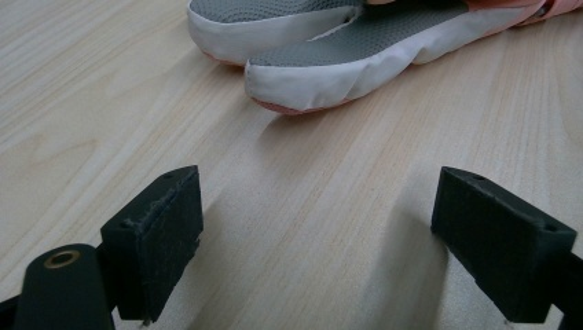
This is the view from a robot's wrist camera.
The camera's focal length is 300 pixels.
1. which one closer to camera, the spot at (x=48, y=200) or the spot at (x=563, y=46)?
the spot at (x=48, y=200)
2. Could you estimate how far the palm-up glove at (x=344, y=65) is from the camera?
4.2 in
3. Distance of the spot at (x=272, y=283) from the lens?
3.7 in
